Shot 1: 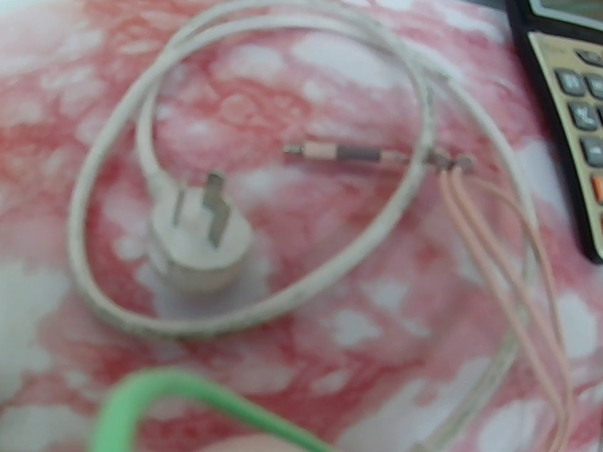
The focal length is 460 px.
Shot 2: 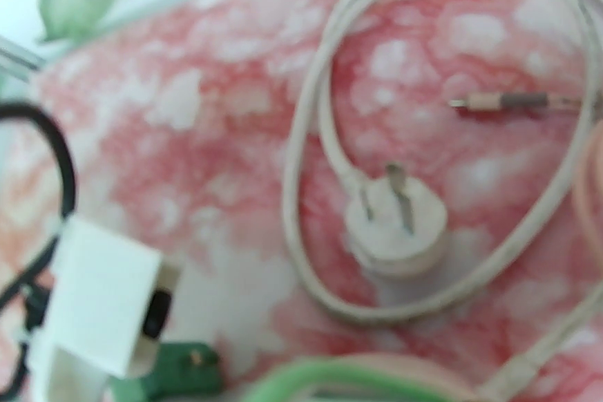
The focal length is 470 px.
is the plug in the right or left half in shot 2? right
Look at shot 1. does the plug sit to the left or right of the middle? left
